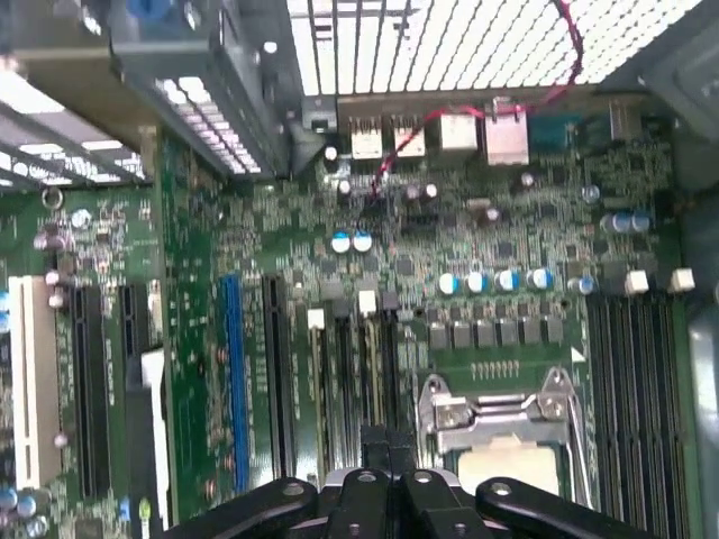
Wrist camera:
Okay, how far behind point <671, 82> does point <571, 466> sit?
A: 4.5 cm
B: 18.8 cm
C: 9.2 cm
A
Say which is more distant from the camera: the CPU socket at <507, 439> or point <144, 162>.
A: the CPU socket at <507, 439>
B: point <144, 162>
A
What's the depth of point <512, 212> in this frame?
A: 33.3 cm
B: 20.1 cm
B
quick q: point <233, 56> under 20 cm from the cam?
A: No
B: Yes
B
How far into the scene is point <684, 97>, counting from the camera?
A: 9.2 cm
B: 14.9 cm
B
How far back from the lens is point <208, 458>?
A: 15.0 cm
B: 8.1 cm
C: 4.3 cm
A
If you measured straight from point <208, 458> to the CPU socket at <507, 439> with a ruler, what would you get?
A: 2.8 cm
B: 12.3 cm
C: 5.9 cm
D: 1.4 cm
B
